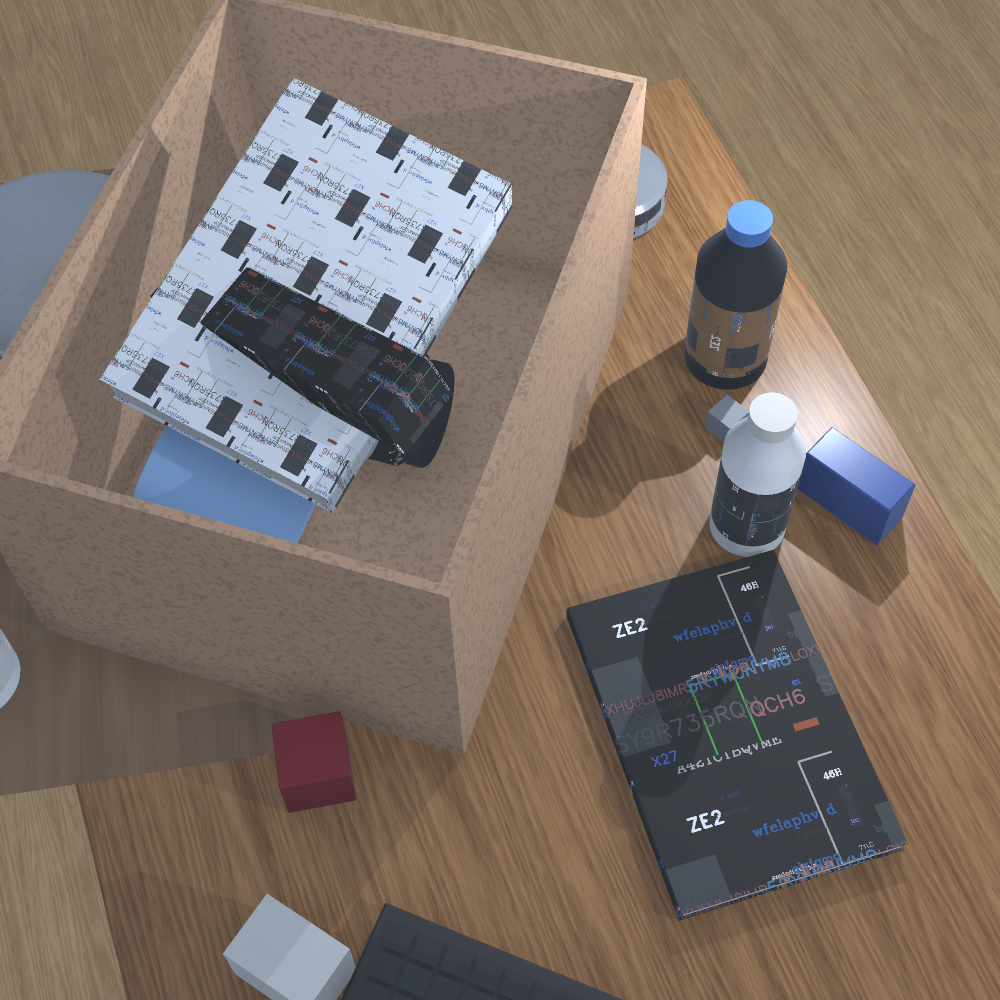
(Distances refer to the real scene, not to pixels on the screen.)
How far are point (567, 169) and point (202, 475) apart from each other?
13.55 inches

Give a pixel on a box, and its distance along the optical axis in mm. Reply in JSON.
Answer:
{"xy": [330, 359], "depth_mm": 909}

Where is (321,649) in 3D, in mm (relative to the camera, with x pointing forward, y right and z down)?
(948, -107, 90)

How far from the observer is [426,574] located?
1.087 meters

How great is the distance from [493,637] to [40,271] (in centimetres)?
49.4

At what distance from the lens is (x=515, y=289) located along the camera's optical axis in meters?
1.216

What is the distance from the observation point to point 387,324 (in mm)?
960

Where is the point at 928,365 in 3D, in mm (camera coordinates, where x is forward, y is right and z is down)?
(1913, 520, -163)

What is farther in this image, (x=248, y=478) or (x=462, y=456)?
(x=462, y=456)

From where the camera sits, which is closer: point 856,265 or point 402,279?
point 402,279

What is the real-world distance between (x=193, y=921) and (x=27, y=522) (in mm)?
265

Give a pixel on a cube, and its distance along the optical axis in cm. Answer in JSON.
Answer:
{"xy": [724, 416], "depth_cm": 113.0}

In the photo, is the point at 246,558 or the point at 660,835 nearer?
the point at 246,558

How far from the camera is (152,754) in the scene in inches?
40.36

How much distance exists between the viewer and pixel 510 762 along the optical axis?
40.10 inches

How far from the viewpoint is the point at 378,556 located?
3.594 feet

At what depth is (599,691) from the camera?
103.0 cm

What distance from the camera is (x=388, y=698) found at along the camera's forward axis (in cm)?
98.0

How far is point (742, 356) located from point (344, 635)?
38.6 centimetres
